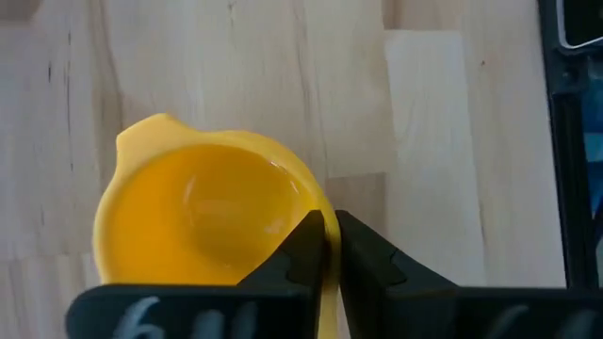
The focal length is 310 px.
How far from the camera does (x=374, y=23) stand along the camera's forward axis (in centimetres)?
14.9

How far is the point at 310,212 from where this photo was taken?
0.334 feet

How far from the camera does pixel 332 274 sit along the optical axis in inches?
3.58

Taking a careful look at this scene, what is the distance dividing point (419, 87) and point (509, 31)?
0.211 ft

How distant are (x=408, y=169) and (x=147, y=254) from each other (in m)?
0.120

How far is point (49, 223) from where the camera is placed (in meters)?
0.120

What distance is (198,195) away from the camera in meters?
0.125

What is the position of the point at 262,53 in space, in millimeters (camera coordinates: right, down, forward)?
(-19, -54, 138)

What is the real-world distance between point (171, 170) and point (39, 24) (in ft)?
0.270

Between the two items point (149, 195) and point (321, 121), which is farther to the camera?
point (321, 121)

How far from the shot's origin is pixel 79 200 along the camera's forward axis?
12.2 centimetres

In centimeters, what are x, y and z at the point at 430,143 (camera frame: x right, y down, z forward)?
(6.4, -1.4, 15.4)

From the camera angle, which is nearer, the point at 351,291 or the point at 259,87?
the point at 351,291

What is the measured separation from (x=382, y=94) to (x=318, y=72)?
33mm

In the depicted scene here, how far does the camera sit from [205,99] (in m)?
0.133

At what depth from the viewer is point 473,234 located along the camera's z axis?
0.520ft

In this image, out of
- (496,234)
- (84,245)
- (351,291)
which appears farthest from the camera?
(496,234)

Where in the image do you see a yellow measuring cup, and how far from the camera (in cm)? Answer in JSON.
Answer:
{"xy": [203, 212], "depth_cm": 12.7}

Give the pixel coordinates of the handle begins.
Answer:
(329,283)
